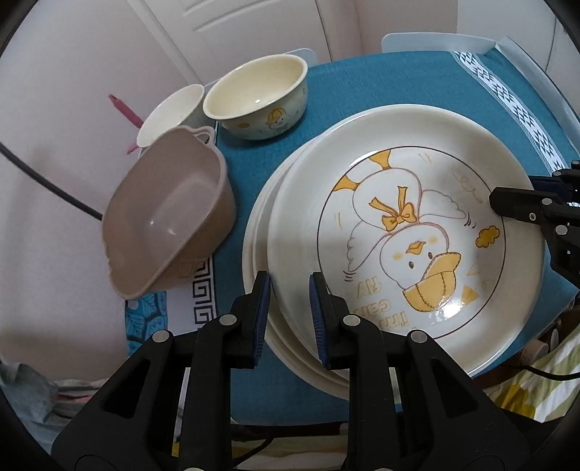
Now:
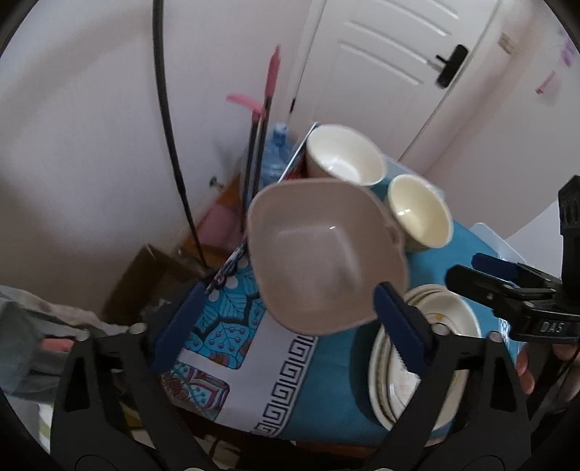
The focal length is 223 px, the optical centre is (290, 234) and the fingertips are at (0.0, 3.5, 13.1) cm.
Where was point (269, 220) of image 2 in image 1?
[136, 221]
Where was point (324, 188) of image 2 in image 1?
[144, 160]
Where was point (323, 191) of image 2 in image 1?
[146, 163]
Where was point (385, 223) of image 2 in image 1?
[195, 134]
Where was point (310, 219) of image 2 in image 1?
[164, 191]
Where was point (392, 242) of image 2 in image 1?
[205, 144]
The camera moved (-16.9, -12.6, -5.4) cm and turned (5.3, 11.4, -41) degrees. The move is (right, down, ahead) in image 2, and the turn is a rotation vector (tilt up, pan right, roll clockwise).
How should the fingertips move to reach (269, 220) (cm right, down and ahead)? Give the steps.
In image 1: (136, 221)
Lens distortion: too large to triangulate
Depth by eye ≈ 25.6 cm
Right of the camera = (x − centre x) × depth ÷ focal length = (269 − 290) × 25.6 ÷ 223 = -2.4 cm
Down from the camera = (y − centre y) × depth ÷ focal length = (220 − 234) × 25.6 ÷ 223 = -1.6 cm
From the fingertips = (right, down, depth) − fingertips = (-2.4, -1.6, 25.6) − (0.0, 3.5, 13.1) = (-2.4, -5.1, 12.5) cm
Is that point where the fingertips would close? no
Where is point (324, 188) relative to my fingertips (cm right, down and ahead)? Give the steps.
In image 1: (144, 160)
Lens distortion: too large to triangulate
Depth by eye ≈ 26.1 cm
Right of the camera ≈ 4.1 cm
Down from the camera ≈ -5.6 cm
From the fingertips = (right, down, depth) − fingertips = (4.1, -5.6, 26.1) − (0.0, 3.5, 13.1) = (4.1, -9.1, 13.0) cm
Is that point where the fingertips would close? no
